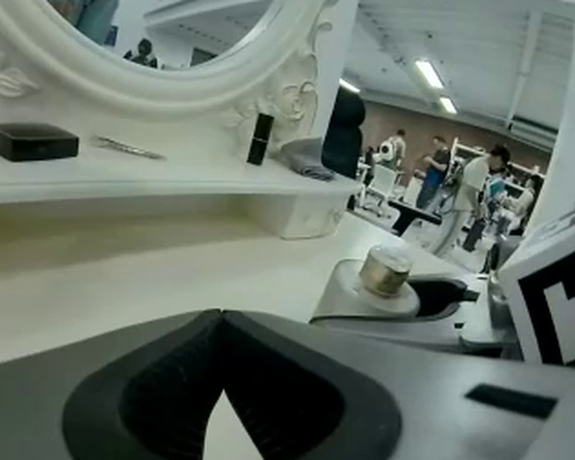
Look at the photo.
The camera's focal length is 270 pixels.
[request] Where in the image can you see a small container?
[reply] column 386, row 274
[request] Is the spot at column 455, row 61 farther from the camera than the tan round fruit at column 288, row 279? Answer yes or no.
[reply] I can't answer that: there isn't a tan round fruit in the photo.
